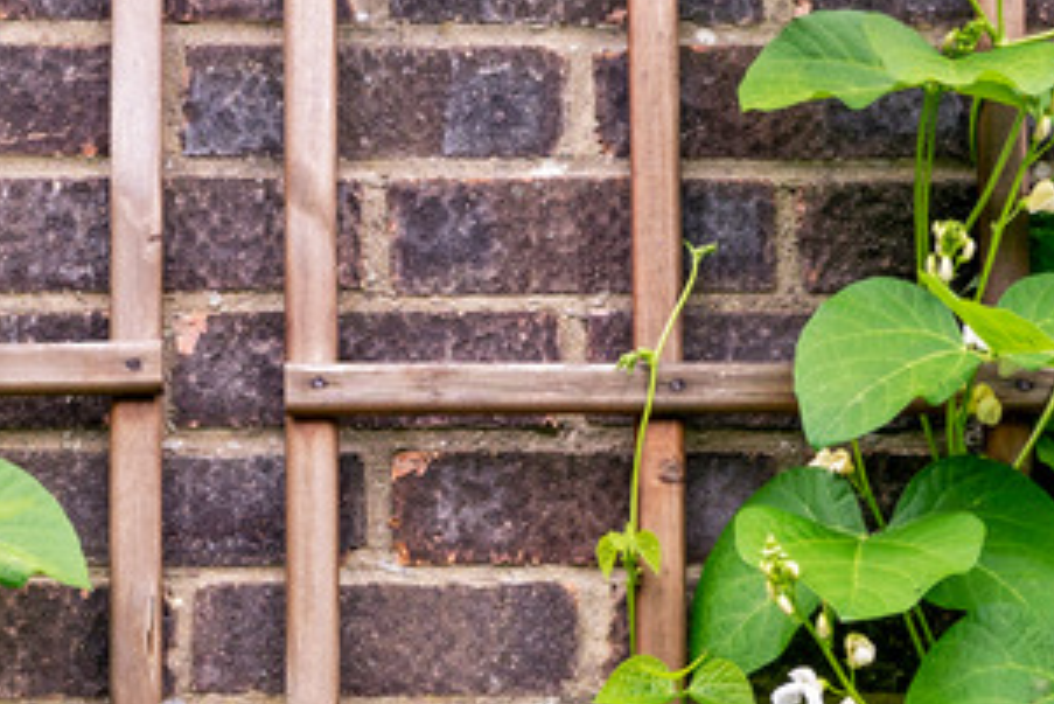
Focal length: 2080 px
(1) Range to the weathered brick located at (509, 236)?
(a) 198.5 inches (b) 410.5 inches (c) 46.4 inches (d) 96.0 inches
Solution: (c) 46.4 inches
